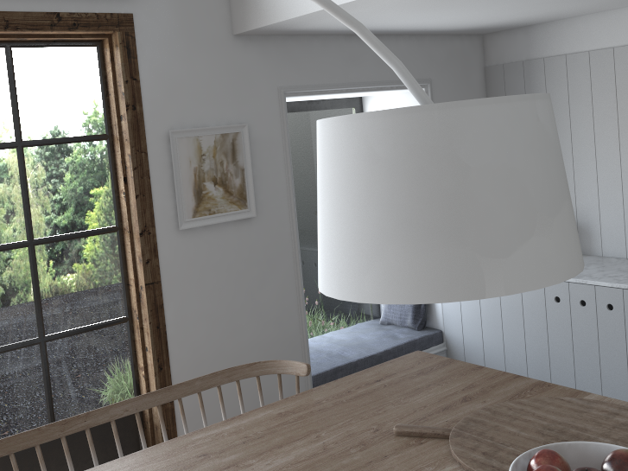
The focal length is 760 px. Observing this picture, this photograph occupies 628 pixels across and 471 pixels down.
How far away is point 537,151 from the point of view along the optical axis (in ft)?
3.77

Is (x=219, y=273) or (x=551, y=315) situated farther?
(x=551, y=315)

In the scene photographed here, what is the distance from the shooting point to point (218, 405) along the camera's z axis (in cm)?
383

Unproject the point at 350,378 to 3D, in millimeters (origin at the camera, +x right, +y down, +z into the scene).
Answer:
(133, 513, 2792)

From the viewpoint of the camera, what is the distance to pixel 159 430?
3653mm

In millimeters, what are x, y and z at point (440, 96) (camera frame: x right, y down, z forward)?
(779, -860, 4667)

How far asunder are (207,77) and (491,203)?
2775 mm

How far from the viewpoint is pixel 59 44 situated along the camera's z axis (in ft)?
11.0

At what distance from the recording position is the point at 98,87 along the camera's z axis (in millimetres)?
3496

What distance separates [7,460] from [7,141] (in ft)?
4.49

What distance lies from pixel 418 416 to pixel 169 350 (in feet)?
5.26

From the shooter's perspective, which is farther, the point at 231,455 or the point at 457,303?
the point at 457,303

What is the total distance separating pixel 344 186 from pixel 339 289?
16 centimetres

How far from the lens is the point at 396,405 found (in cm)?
250

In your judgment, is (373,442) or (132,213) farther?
(132,213)

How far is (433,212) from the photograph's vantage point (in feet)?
3.64

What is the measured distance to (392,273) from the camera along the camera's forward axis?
1139mm

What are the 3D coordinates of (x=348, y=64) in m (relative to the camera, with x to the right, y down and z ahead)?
(0.19, -0.96, 4.20)

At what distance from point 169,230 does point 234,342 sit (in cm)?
68

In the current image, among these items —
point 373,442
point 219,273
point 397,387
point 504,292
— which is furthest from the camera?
point 219,273

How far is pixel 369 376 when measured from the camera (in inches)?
110

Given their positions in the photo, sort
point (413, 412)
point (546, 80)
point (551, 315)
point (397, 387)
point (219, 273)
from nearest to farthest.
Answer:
point (413, 412)
point (397, 387)
point (219, 273)
point (551, 315)
point (546, 80)

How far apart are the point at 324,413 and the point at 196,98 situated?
1.79m
